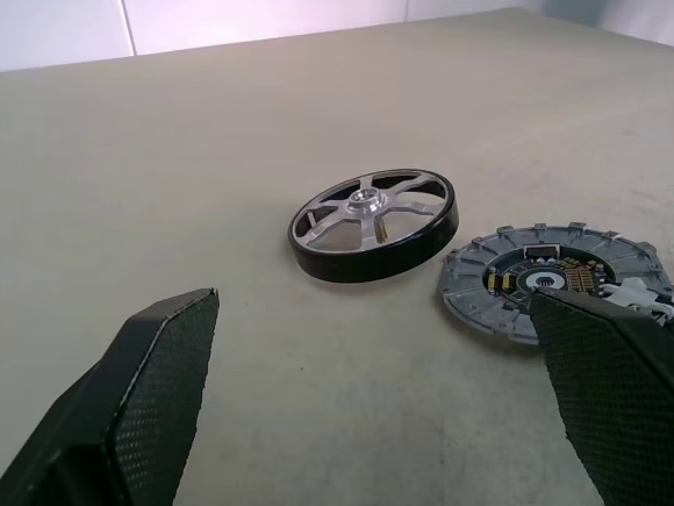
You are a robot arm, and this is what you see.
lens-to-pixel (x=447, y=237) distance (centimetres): 21.5
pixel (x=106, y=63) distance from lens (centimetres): 54.2
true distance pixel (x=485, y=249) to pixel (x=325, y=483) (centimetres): 12.7
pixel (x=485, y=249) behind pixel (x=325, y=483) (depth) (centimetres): 7.3
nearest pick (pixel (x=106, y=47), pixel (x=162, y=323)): pixel (x=162, y=323)
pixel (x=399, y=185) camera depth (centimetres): 24.1
